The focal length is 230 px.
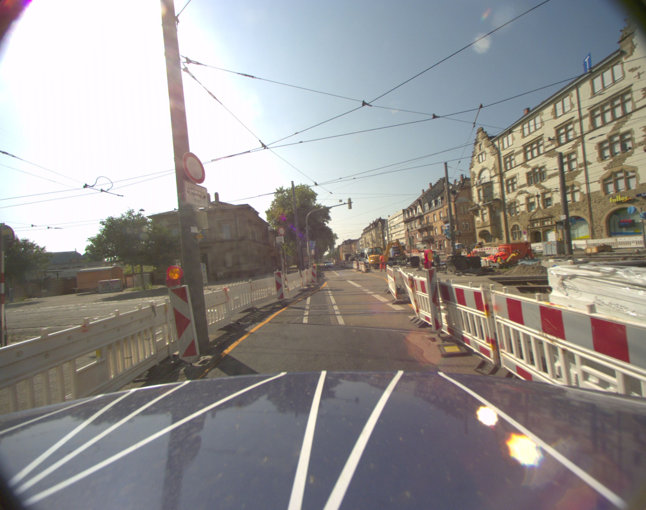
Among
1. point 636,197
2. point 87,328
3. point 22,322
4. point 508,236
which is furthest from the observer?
point 508,236

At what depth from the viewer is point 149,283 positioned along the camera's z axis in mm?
31482

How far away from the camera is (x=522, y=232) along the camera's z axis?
33628 millimetres

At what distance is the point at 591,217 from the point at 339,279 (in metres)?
29.3

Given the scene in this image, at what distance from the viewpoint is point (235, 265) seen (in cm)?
3203

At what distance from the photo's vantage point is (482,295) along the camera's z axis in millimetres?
7978

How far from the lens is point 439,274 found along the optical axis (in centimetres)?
1598

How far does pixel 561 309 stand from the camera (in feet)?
6.46

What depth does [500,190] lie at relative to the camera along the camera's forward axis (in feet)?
120

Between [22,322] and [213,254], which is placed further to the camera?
[213,254]

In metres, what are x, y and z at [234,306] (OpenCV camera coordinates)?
(-2.81, 1.52, 7.08)

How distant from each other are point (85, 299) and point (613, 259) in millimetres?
40855

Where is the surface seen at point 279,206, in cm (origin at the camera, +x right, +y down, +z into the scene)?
(-862, -979, 4348)

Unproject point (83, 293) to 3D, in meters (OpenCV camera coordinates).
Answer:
(-31.11, 4.61, 29.33)

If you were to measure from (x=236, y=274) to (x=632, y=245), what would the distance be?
1640 inches

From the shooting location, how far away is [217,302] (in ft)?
18.2

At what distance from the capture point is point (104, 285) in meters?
26.0

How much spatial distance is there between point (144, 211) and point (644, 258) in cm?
4041

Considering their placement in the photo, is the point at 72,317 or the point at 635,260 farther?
the point at 635,260

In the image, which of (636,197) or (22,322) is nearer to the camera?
(22,322)

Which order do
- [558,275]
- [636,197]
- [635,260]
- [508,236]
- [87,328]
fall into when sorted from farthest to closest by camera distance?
[508,236]
[636,197]
[635,260]
[558,275]
[87,328]

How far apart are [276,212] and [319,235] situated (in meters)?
9.66

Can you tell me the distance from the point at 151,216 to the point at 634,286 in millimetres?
39980
